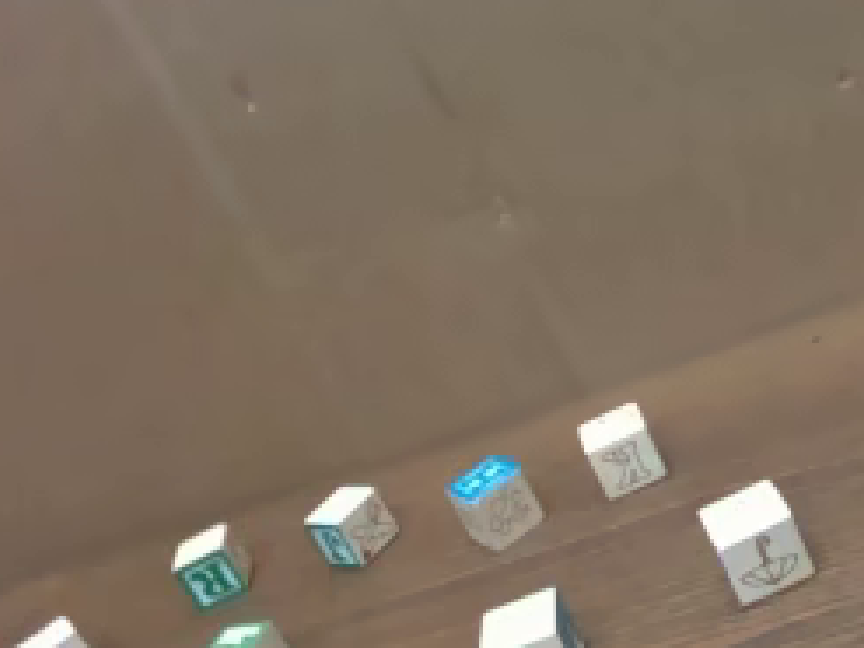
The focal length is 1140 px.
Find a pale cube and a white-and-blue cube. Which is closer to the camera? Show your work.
Pale cube: pixel (529, 642), depth ~ 40.8 cm
White-and-blue cube: pixel (498, 513), depth ~ 52.9 cm
Compare the depths: 40.8 < 52.9
Answer: pale cube
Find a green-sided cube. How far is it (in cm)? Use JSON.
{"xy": [211, 569], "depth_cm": 60.4}
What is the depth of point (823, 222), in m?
0.585
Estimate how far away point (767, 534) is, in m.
0.408
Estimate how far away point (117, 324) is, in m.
0.679
